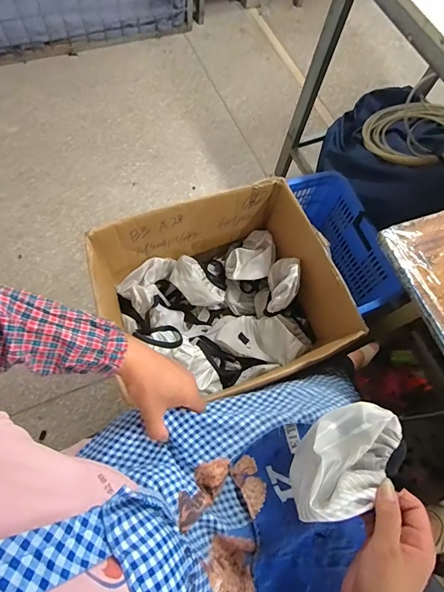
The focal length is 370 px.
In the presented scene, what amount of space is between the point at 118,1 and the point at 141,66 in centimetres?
24.1

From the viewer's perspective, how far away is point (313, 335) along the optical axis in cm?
77.3

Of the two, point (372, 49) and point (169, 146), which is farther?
point (372, 49)

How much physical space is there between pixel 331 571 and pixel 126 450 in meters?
0.286

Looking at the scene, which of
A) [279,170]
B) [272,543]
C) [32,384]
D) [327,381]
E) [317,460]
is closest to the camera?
[317,460]

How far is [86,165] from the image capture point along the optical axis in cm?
139.1

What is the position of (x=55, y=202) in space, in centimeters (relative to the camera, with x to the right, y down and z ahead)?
(-60.3, -34.0, 132.8)

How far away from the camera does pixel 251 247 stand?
32.54 inches

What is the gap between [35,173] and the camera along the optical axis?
1.354 m

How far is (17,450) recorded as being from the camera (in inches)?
9.25

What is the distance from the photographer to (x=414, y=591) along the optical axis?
0.325m

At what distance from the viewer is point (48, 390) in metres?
1.103

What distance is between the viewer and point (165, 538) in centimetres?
26.3

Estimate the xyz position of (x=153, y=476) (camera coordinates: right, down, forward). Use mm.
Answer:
(-77, 201, 408)

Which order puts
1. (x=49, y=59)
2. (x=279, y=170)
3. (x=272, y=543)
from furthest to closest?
1. (x=49, y=59)
2. (x=279, y=170)
3. (x=272, y=543)

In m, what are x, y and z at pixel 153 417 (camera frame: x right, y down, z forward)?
(-0.081, 0.143, 0.432)

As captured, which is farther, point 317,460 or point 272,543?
point 272,543

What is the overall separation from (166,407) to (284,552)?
0.756ft

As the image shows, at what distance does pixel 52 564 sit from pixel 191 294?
0.584 m

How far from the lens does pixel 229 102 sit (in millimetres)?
1568

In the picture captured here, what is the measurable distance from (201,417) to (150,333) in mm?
266

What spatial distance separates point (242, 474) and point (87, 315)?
28.7 cm

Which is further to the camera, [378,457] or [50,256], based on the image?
[50,256]
